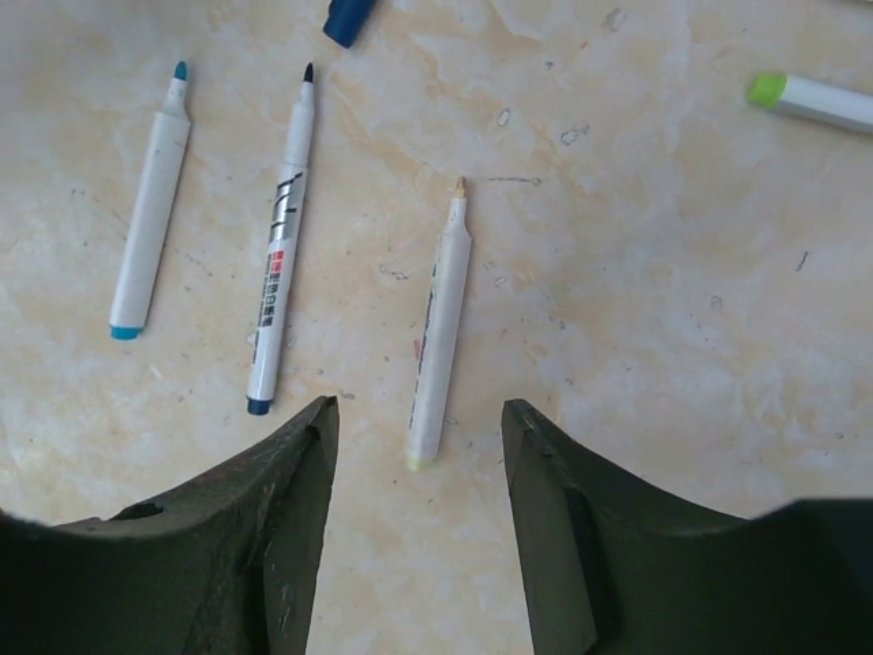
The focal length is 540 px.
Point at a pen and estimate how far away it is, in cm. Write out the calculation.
Position in the image: (295, 163)
Edges: (257, 415), (309, 64)
Size in pixels = sqrt((309 - 257)^2 + (415 - 64)^2) = 355 px
True size ≈ 13.5 cm
Depth = focal length * true size / size in pixels = 540 * 13.5 / 355 = 20.5 cm
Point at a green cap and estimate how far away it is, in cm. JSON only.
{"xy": [768, 88], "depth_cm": 16.8}
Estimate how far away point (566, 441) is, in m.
0.109
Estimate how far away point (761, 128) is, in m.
0.179
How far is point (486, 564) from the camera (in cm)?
22.6
